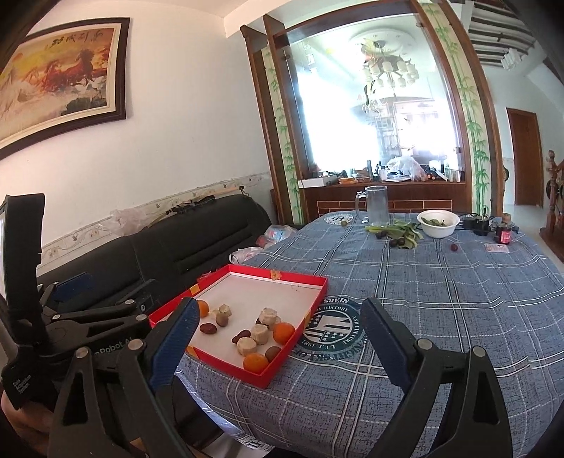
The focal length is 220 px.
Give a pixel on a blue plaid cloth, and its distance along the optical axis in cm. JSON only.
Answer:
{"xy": [441, 282], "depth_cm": 35.1}

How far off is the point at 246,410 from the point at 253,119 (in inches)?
78.59

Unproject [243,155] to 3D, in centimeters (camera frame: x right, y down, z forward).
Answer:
(-31.0, -70.2, 174.1)

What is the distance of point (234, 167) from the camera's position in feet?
5.554

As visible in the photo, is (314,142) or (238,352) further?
(314,142)

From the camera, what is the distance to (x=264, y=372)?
0.221 metres

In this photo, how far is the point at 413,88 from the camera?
1008 mm

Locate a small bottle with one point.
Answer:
[503, 229]

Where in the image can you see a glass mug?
(376,205)

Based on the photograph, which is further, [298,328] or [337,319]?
[337,319]

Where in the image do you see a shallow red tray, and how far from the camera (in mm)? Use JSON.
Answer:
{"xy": [295, 278], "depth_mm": 463}

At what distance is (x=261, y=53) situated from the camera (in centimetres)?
145.7

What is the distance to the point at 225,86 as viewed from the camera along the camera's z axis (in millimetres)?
1457

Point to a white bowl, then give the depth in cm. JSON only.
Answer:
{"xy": [438, 223], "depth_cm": 54.5}

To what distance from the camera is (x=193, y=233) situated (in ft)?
3.949

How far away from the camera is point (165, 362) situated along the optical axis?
6.9 centimetres

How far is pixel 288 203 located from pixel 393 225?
130.9 centimetres

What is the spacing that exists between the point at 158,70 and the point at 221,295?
160.2cm

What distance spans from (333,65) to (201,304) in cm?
177.2

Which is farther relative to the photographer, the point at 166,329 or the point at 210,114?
the point at 210,114

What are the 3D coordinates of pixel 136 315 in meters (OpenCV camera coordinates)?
(-0.088, 0.047, 0.106)

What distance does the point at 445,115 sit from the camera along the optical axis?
96.7cm
